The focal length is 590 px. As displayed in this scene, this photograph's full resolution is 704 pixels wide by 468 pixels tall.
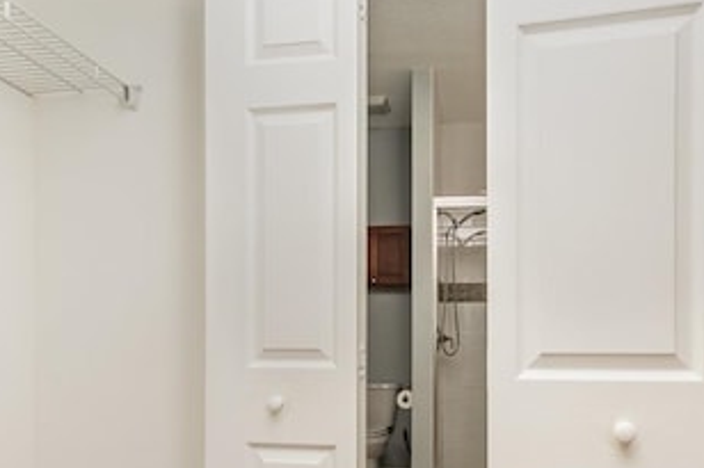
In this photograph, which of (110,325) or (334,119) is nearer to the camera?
(334,119)

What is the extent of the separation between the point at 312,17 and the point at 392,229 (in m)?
2.60

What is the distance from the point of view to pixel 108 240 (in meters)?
1.78

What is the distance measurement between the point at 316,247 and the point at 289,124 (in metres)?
0.30

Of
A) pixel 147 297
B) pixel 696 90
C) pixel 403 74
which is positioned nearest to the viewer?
pixel 696 90

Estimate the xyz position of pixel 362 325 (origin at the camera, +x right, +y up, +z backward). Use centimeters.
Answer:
(3, -23, -141)

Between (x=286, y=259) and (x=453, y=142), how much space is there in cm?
287

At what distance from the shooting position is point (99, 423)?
1704 mm

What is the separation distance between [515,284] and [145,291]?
111cm

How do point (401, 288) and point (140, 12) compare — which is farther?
point (401, 288)

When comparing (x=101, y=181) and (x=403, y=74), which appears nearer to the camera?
(x=101, y=181)

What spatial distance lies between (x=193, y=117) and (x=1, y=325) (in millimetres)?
764

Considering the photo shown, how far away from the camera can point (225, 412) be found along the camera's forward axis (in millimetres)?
1415

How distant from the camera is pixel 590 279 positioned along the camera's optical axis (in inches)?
39.9

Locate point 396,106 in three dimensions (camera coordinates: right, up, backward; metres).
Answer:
(0.31, 0.79, -3.94)

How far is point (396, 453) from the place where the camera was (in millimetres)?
3989

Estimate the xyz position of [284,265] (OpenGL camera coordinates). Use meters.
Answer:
(-0.15, -0.09, -1.44)

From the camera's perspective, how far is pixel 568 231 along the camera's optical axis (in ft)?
3.43

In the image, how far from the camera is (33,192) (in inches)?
72.7

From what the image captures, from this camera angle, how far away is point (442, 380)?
139 inches

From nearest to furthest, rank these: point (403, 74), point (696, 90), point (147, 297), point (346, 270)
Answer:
point (696, 90)
point (346, 270)
point (147, 297)
point (403, 74)

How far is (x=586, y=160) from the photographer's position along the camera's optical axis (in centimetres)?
105

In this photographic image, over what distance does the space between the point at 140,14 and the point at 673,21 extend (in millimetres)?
1425
